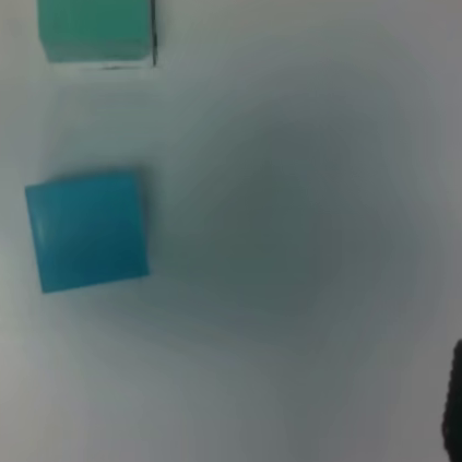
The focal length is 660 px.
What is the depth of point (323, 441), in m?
0.29
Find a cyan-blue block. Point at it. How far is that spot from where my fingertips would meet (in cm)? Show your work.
Where the fingertips would meet: pixel (183, 378), depth ~ 12.0 cm
Cyan-blue block: pixel (87, 231), depth ~ 24.6 cm
Forward = object depth - fingertip depth = 24.6 - 12.0 = 12.6 cm
Right of the fingertips ~ -3.3 cm
Down from the fingertips ~ -2.3 cm
Straight-line distance = sqrt(forward**2 + right**2 + down**2) = sqrt(12.6**2 + (-3.3)**2 + (-2.3)**2) = 13.2 cm
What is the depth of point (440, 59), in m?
0.30
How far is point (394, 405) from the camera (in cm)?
29.7
